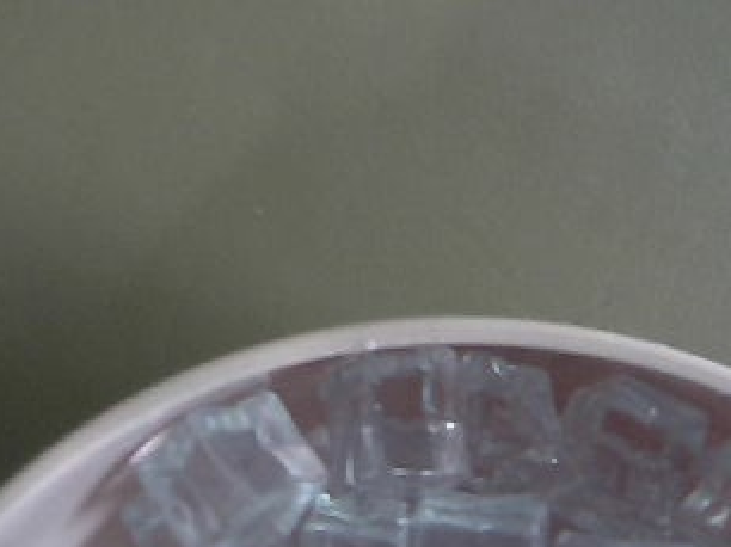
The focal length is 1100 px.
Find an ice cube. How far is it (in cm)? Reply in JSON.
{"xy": [397, 433], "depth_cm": 20.0}
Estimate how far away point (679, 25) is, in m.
0.252
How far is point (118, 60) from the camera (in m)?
0.258
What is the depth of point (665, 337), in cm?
25.4
